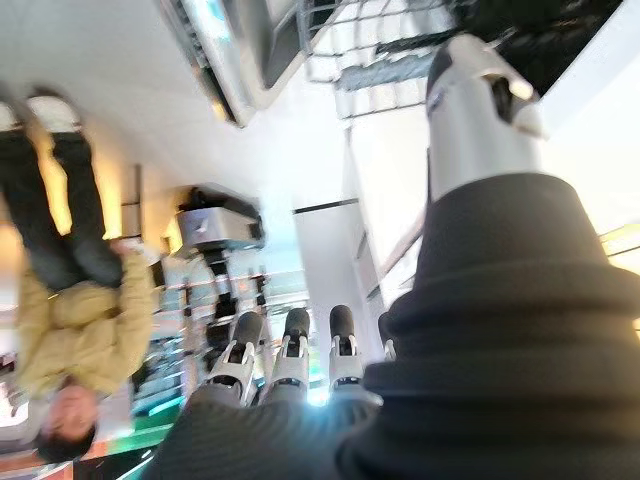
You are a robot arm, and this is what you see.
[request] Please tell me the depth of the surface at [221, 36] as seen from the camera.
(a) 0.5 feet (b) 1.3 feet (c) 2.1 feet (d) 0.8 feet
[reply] (b) 1.3 feet
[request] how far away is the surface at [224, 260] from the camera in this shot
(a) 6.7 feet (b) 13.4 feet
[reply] (a) 6.7 feet
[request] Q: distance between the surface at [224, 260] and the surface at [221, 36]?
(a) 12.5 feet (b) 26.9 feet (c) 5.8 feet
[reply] (c) 5.8 feet
